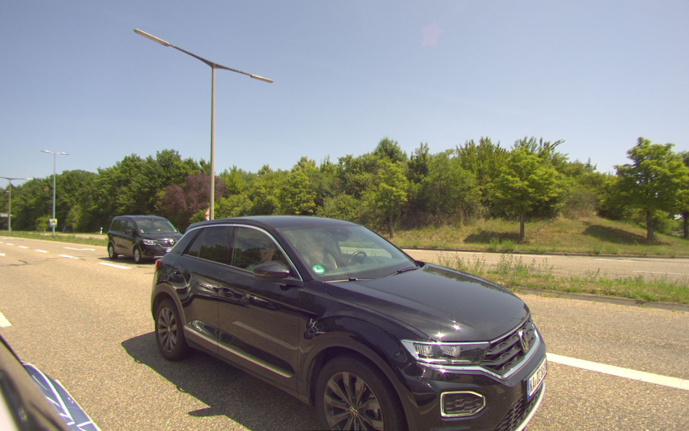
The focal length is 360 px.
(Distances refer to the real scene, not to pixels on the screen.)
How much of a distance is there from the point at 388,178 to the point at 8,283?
23867 mm

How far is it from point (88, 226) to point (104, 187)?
18756mm

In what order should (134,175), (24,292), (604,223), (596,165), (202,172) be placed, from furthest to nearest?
1. (134,175)
2. (202,172)
3. (596,165)
4. (604,223)
5. (24,292)

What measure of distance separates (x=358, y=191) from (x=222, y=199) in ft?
75.6

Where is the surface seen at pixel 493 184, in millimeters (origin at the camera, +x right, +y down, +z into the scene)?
(12774, -2417, 29608)

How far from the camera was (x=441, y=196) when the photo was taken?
1231 inches

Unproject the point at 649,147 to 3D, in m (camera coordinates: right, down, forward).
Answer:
(20.97, -4.41, 24.17)

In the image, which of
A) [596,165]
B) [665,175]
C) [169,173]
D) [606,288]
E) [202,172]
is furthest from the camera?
[169,173]

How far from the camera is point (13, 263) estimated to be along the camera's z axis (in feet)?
46.6

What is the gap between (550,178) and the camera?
2356cm

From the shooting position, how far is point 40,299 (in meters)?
7.10

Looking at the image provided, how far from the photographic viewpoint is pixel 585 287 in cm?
678

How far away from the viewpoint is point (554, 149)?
118ft

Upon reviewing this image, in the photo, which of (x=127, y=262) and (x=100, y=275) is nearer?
(x=100, y=275)

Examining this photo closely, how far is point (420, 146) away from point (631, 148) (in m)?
15.1

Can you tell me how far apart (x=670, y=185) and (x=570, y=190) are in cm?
588

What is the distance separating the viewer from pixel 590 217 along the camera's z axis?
2998 cm

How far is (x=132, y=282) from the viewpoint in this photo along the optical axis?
29.9 ft

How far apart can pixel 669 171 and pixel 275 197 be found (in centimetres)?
2914

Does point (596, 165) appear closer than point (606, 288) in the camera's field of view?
No

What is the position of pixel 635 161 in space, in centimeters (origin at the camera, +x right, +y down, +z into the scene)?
(2113, -364, 2554)

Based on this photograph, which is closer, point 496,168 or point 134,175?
point 496,168

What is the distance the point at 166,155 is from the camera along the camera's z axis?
5780 cm
